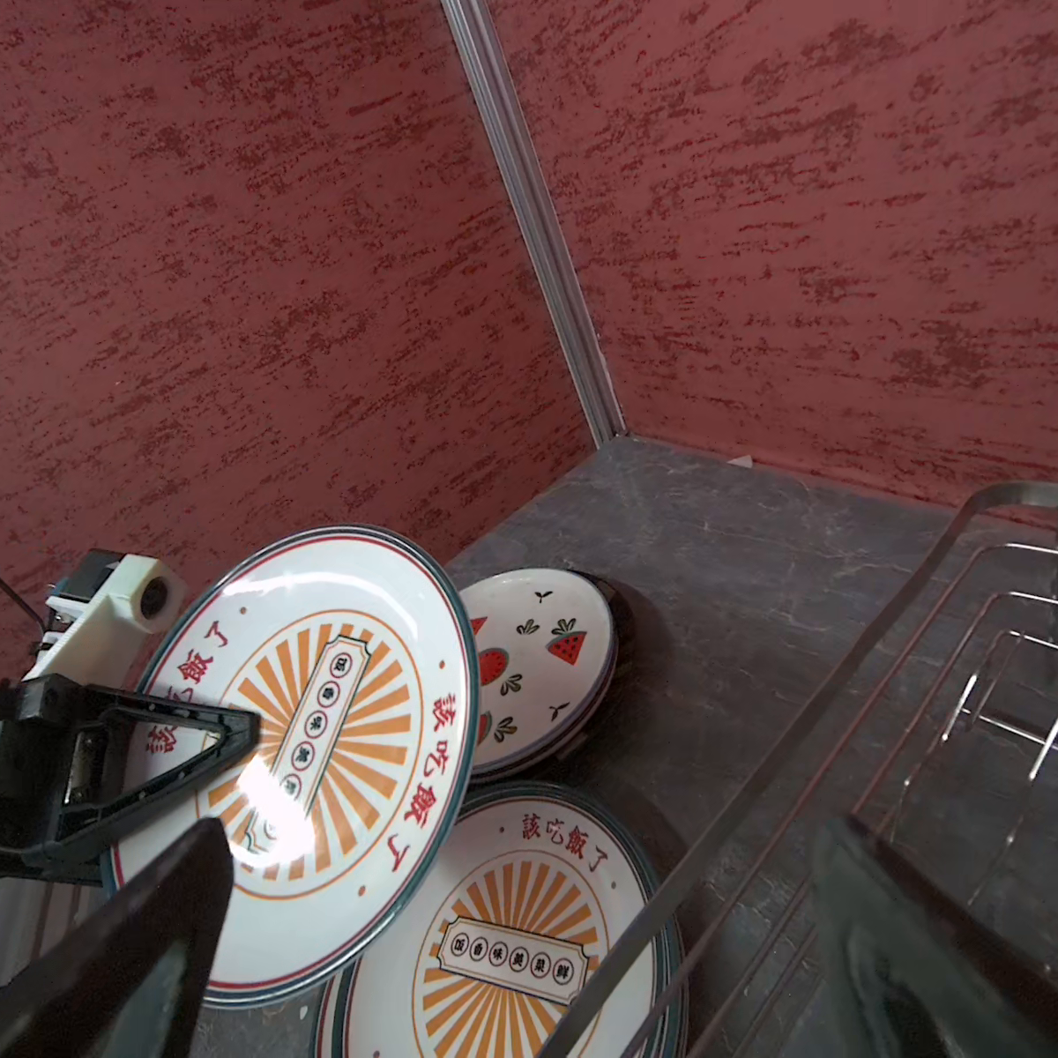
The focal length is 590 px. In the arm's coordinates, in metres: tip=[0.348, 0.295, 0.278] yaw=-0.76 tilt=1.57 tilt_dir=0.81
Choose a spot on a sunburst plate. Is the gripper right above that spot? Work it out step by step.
Sunburst plate: at (336, 733)
Spot straight below the gripper: below the picture
Offset right in the picture ≈ -0.106 m
Offset up in the picture ≈ 0.126 m
Picture right, in the arm's axes = (cos(yaw), sin(yaw)) = (cos(-0.76), sin(-0.76)) = (0.725, -0.689)
Picture up, in the arm's axes = (-sin(yaw), cos(yaw)) = (0.689, 0.725)
Move = offset right · picture right + offset up · picture up = -0.106 · (0.725, -0.689) + 0.126 · (0.689, 0.725) = (0.010, 0.164) m
New position = tip + move = (0.348, 0.295) + (0.010, 0.164) = (0.358, 0.459) m
Length of the move = √(0.010² + 0.164²) = 0.164 m
Lined up (within 0.02 m)? 0.164 ≥ 0.02, so no
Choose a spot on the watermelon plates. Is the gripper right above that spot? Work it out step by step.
Watermelon plates: at (541, 655)
Spot straight below the gripper: below the picture
Offset right in the picture ≈ -0.059 m
Offset up in the picture ≈ 0.322 m
Picture right, in the arm's axes = (cos(yaw), sin(yaw)) = (cos(-0.76), sin(-0.76)) = (0.725, -0.689)
Picture up, in the arm's axes = (-sin(yaw), cos(yaw)) = (0.689, 0.725)
Move = offset right · picture right + offset up · picture up = -0.059 · (0.725, -0.689) + 0.322 · (0.689, 0.725) = (0.179, 0.274) m
New position = tip + move = (0.348, 0.295) + (0.179, 0.274) = (0.527, 0.569) m
Length of the move = √(0.179² + 0.274²) = 0.327 m
Lined up (within 0.02 m)? 0.327 ≥ 0.02, so no
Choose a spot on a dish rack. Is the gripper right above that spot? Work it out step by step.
Dish rack: at (1050, 733)
Spot straight below the gripper: below the picture
Offset right in the picture ≈ 0.212 m
Offset up in the picture ≈ 0.169 m
Picture right, in the arm's axes = (cos(yaw), sin(yaw)) = (cos(-0.76), sin(-0.76)) = (0.725, -0.689)
Picture up, in the arm's axes = (-sin(yaw), cos(yaw)) = (0.689, 0.725)
Move = offset right · picture right + offset up · picture up = 0.212 · (0.725, -0.689) + 0.169 · (0.689, 0.725) = (0.270, -0.024) m
New position = tip + move = (0.348, 0.295) + (0.270, -0.024) = (0.618, 0.271) m
Length of the move = √(0.270² + (-0.024)²) = 0.271 m
Lined up (within 0.02 m)? 0.271 ≥ 0.02, so no
